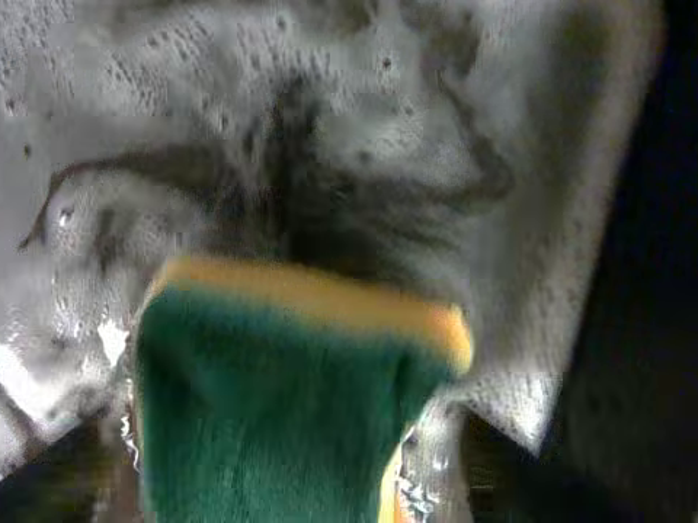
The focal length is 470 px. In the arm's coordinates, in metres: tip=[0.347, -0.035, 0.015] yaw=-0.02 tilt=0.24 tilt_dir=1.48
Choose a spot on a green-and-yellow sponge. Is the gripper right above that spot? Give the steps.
Green-and-yellow sponge: pixel (284, 392)
Going straight down, the gripper lands at: (280, 429)
Gap right in the picture ≈ 0.001 m
Gap up in the picture ≈ 0.015 m
Picture right, in the arm's axes = (cos(yaw), sin(yaw)) = (cos(-0.02), sin(-0.02)) = (1.000, -0.020)
Picture up, in the arm's axes = (-sin(yaw), cos(yaw)) = (0.020, 1.000)
Move = gap right × picture right + gap up × picture up = 0.001 × (1.000, -0.020) + 0.015 × (0.020, 1.000) = (0.001, 0.015) m
New position = tip + move = (0.347, -0.035) + (0.001, 0.015) = (0.348, -0.020) m
Length of the move = √(0.001² + 0.015²) = 0.015 m
Lined up (within 0.02 m)? 0.015 < 0.02, so yes
